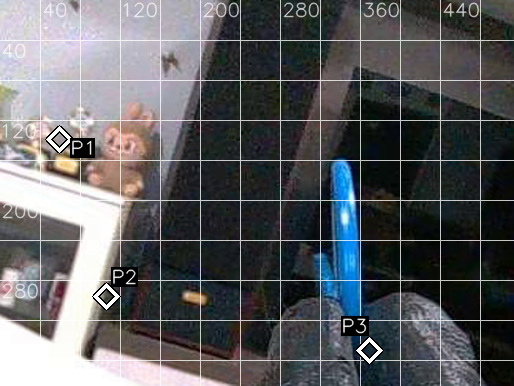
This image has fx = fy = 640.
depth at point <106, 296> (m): 1.33
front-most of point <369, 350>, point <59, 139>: point <369, 350>
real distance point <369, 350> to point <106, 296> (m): 1.30
